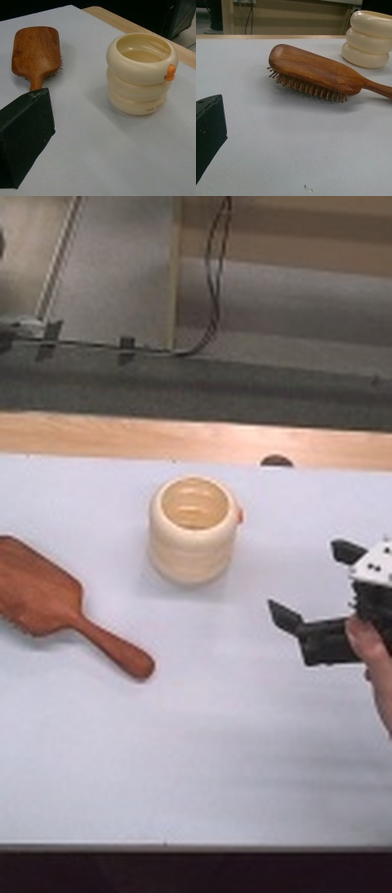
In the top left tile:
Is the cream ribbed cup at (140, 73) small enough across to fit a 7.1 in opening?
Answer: yes
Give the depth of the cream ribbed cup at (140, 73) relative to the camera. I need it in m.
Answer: approx. 0.224 m
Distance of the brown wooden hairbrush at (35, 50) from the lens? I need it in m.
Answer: approx. 0.315 m
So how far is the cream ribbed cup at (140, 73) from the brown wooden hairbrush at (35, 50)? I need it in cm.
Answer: approx. 20.7 cm
